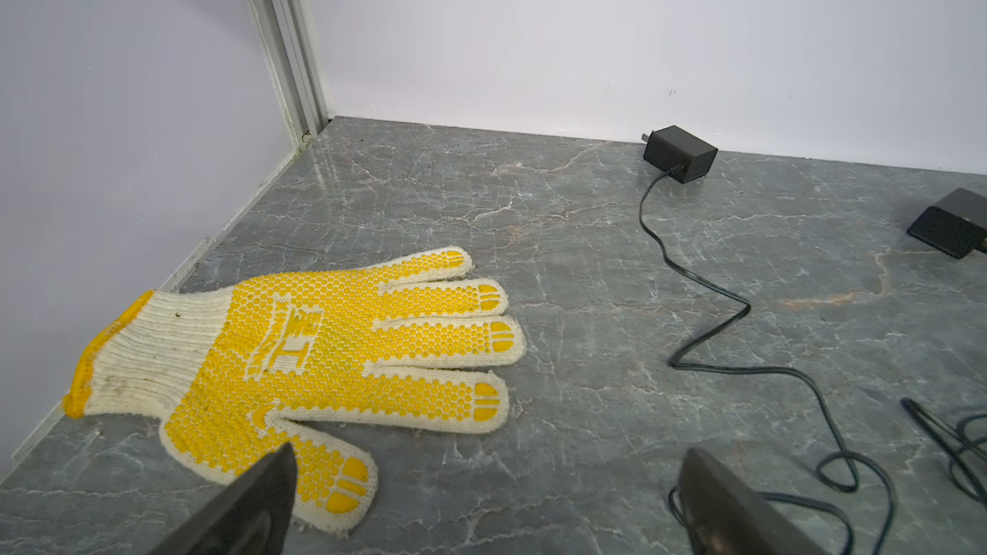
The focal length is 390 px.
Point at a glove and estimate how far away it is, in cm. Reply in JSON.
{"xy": [277, 350], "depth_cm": 22.0}
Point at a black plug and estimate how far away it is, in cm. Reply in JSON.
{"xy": [678, 153], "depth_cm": 34.2}
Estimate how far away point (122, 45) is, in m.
0.265
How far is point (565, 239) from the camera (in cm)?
29.7
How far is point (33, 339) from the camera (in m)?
0.232
